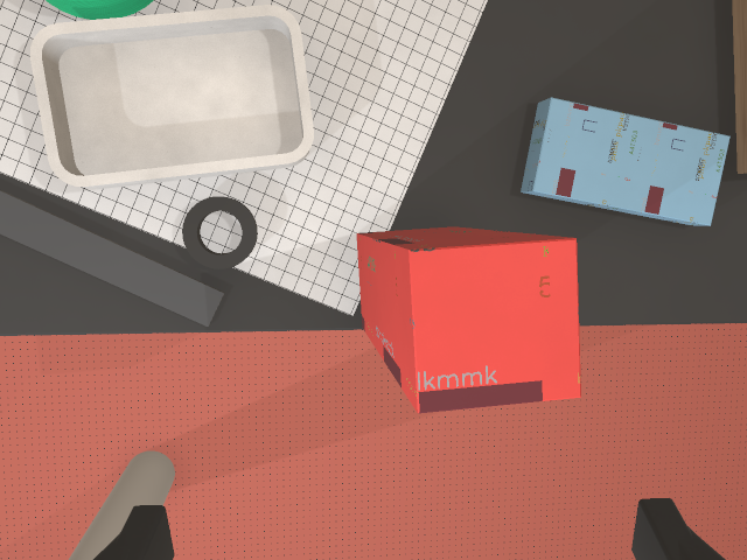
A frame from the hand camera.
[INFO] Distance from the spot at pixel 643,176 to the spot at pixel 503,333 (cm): 27.7 centimeters
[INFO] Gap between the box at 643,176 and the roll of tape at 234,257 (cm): 20.6 centimeters
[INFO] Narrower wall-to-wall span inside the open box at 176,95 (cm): 9.2 centimeters
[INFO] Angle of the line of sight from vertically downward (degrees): 9 deg
